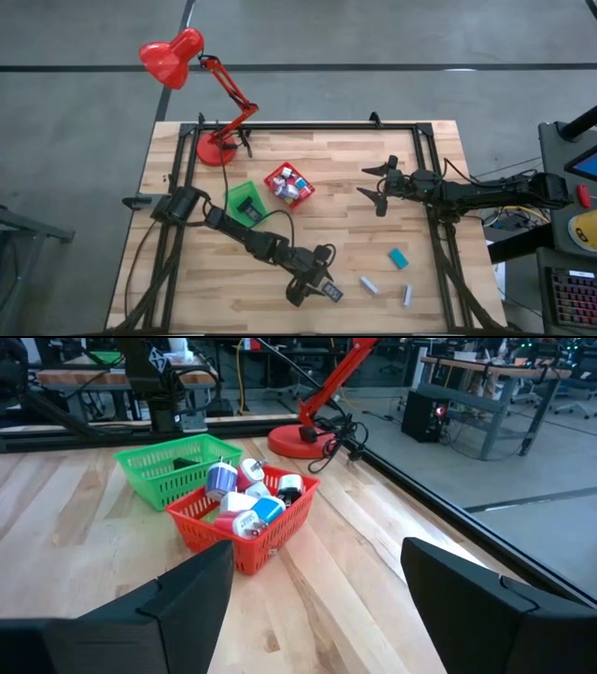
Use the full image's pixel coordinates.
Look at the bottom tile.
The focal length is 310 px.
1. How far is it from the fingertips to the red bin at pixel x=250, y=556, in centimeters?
18.8cm
